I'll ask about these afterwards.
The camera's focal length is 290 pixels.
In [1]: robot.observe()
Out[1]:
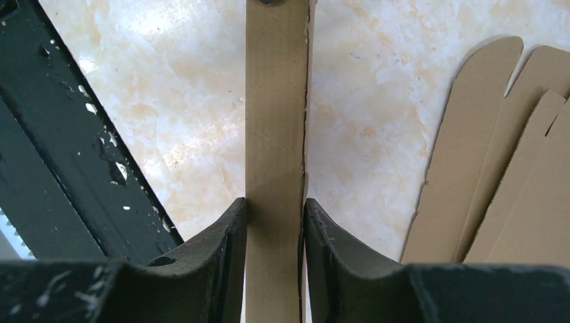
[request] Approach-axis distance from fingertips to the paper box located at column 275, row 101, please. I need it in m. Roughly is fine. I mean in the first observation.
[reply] 0.03 m.
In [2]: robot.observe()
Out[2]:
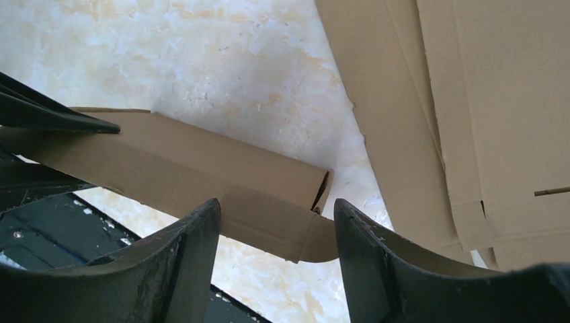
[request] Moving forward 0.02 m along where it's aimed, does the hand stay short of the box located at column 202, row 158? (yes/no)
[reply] Yes.
